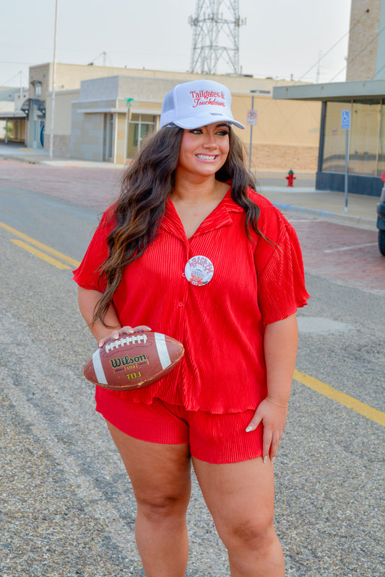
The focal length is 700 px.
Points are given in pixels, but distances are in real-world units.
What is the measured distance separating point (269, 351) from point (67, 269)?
6821 mm

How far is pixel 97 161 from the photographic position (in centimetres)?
4459

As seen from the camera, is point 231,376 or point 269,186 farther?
point 269,186

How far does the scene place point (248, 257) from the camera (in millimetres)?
2225

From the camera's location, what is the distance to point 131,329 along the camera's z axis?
7.32ft

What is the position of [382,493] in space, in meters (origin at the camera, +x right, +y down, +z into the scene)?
(0.96, 1.04, 3.56)

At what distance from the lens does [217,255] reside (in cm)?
218

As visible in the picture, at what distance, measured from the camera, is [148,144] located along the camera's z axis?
2.37 m

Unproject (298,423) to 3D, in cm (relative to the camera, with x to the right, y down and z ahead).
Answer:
(67, 85, 442)

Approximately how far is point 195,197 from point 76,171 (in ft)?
104

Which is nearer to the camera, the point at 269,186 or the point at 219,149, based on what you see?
the point at 219,149

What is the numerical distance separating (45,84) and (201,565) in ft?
198

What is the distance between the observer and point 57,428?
13.6 feet

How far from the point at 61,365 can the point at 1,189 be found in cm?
1585

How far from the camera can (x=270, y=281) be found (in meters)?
2.25

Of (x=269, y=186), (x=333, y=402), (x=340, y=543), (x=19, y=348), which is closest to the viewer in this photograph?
(x=340, y=543)

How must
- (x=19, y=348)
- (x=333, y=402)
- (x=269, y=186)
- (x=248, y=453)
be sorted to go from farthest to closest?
1. (x=269, y=186)
2. (x=19, y=348)
3. (x=333, y=402)
4. (x=248, y=453)

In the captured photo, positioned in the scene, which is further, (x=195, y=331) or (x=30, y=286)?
(x=30, y=286)

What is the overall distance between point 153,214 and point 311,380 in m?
3.25

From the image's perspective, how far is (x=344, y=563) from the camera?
2.94 metres

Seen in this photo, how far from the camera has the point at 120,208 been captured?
2385 millimetres

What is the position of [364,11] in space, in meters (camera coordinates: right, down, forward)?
(6.21, -10.01, 25.47)

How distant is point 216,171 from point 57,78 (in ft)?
193
